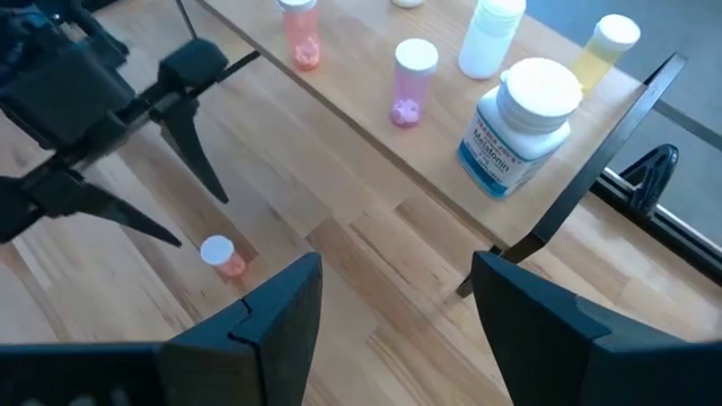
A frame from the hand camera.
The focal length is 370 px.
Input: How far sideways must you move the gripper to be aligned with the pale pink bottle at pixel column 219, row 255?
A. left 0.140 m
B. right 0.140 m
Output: A. left 0.140 m
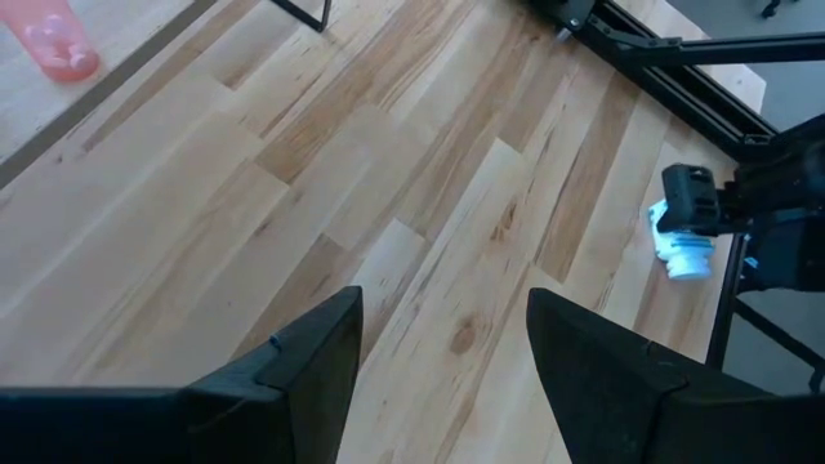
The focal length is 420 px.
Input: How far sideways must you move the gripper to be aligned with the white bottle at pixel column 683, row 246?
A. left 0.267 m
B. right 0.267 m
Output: B. right 0.267 m
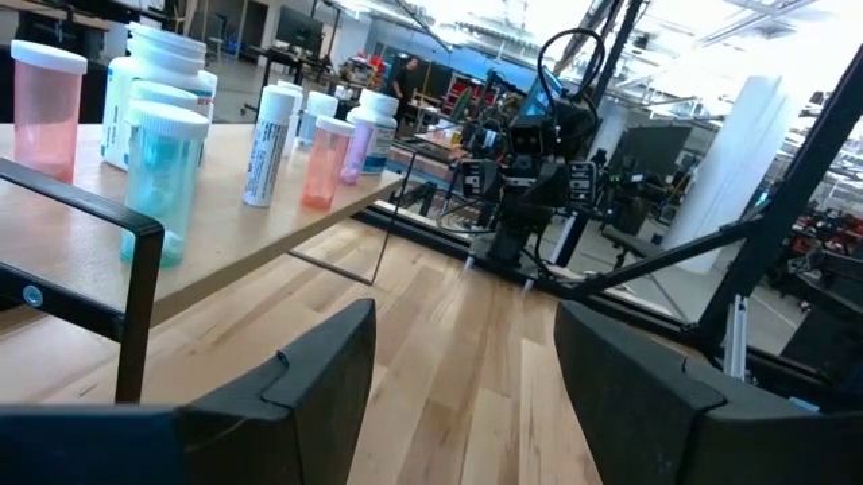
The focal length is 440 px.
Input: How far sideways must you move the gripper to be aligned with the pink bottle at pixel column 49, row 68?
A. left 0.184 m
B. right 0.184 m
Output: A. left 0.184 m
